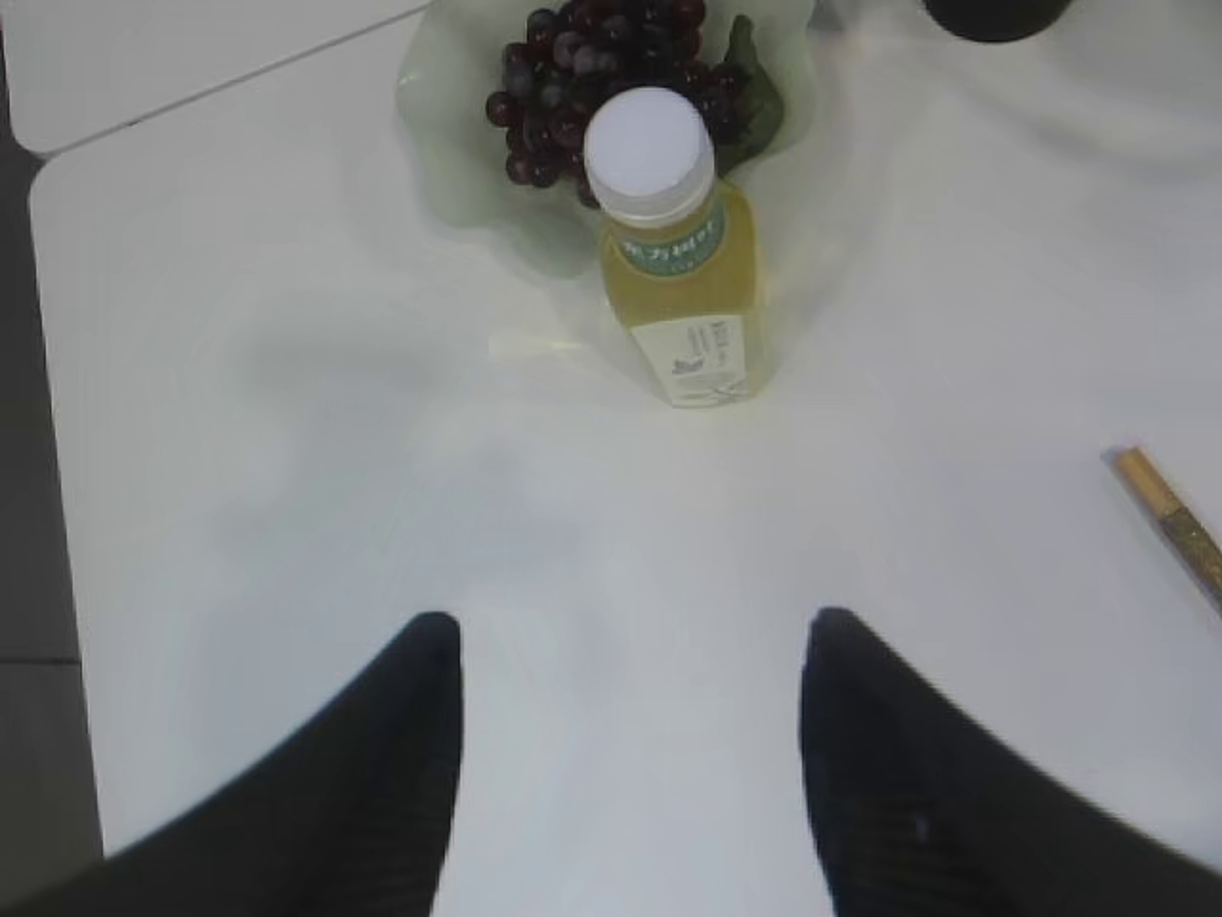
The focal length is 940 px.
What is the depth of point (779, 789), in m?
0.427
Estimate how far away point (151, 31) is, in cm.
62.0
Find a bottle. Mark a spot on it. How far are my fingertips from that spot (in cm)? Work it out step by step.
Where the fingertips would meet: at (629, 674), depth ≈ 12.0 cm
Bottle: at (676, 249), depth ≈ 32.3 cm
Ahead = object depth - fingertip depth = 32.3 - 12.0 = 20.3 cm
Right of the fingertips ≈ 2.0 cm
Down from the fingertips ≈ -9.3 cm
Total distance = sqrt(ahead^2 + right^2 + down^2) = sqrt(20.3^2 + 2.0^2 + (-9.3)^2) = 22.4 cm
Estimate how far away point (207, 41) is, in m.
0.608
